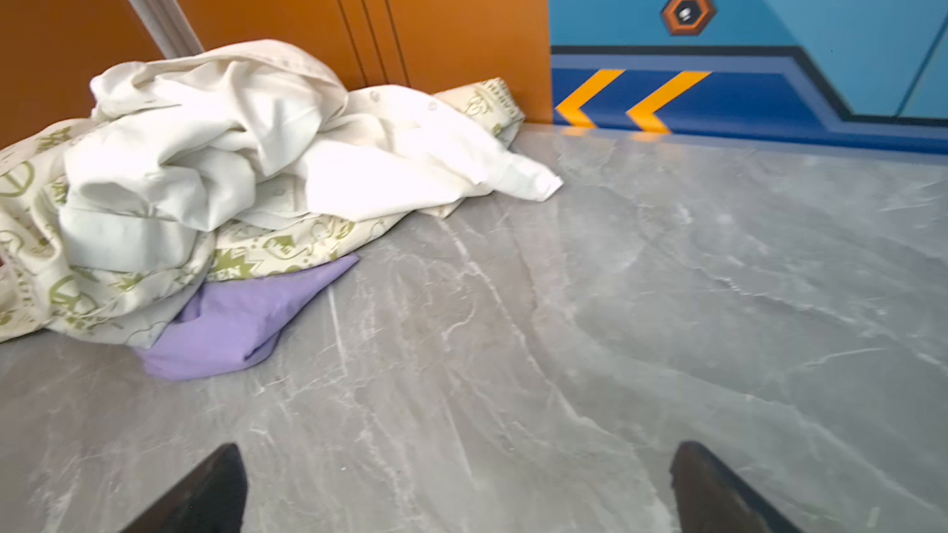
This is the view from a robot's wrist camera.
Would rotating the camera to the left push the lavender cloth near (x=222, y=334) further from the centre of view?
no
Suppose the arm on whichever side of the frame is closer handles the cream printed cloth near (x=96, y=305). Is that the left-side arm?
yes
If you pull the cream printed cloth near (x=96, y=305) toward the centre of the photo, on which side of it are you, left or right?
right
